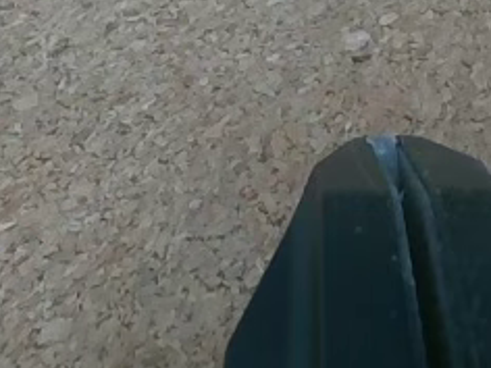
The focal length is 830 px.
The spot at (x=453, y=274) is 3 centimeters above the table.
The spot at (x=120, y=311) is 0 centimeters above the table.
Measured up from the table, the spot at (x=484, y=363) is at 3 centimeters.
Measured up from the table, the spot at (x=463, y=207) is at 2 centimeters.
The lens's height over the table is 9 centimeters.
